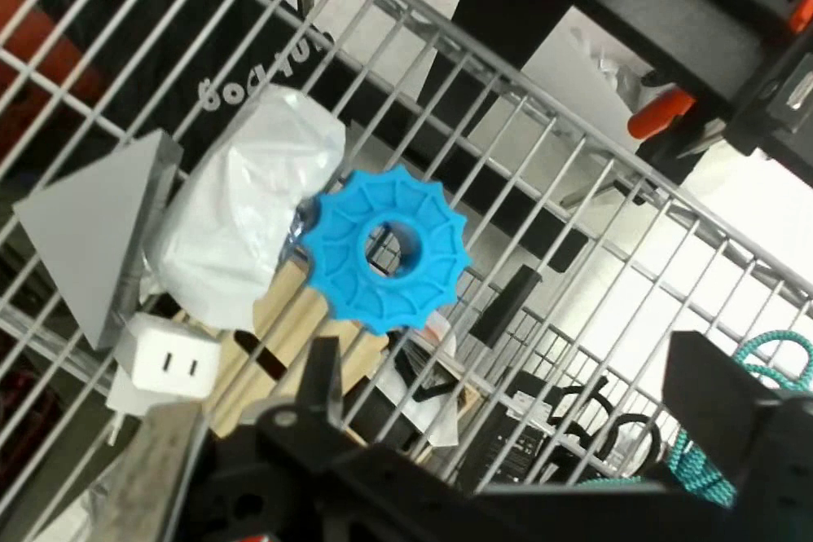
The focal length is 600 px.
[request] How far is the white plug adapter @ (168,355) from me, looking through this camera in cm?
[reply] That's 27.7cm.
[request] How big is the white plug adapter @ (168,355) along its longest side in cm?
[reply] 4.7cm or so.
